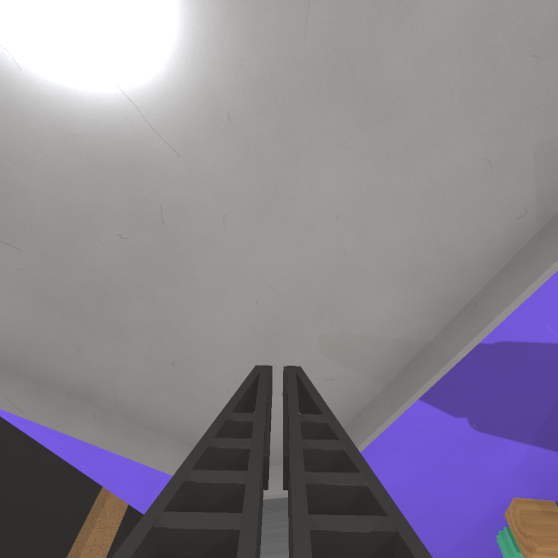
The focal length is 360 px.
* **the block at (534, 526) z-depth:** 8 in.
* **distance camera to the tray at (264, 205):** 5 in.
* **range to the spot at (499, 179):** 5 in.
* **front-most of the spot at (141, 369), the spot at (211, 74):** The spot at (211, 74).
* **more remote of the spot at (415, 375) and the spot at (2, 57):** The spot at (415, 375).
